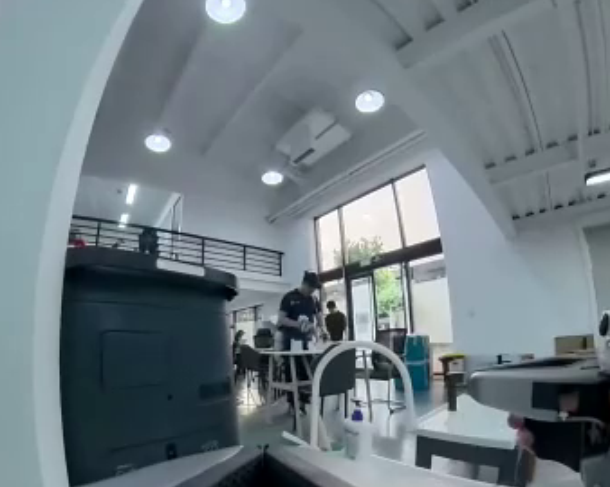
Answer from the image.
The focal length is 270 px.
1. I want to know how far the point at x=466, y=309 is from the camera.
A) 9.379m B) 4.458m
B) 4.458m
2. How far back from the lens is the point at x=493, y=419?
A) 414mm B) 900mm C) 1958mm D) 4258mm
B) 900mm
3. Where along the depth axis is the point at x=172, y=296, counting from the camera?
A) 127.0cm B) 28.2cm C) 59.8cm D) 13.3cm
C) 59.8cm
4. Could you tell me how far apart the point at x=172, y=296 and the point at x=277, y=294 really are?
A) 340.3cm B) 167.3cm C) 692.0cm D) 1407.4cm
C) 692.0cm
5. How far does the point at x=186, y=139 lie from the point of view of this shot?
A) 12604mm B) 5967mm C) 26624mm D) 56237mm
B) 5967mm
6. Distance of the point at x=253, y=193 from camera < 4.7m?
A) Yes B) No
B) No
